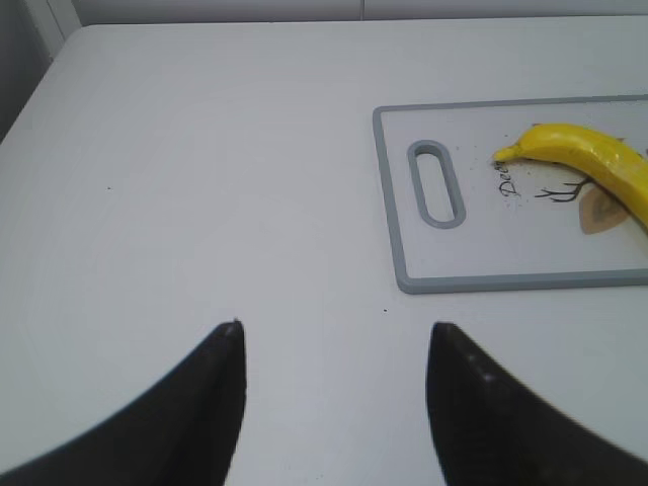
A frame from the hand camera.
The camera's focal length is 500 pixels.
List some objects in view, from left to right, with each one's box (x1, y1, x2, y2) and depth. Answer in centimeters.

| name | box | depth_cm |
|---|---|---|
| gray cutting board | [374, 96, 648, 294] | 42.5 |
| yellow banana | [494, 124, 648, 229] | 42.6 |

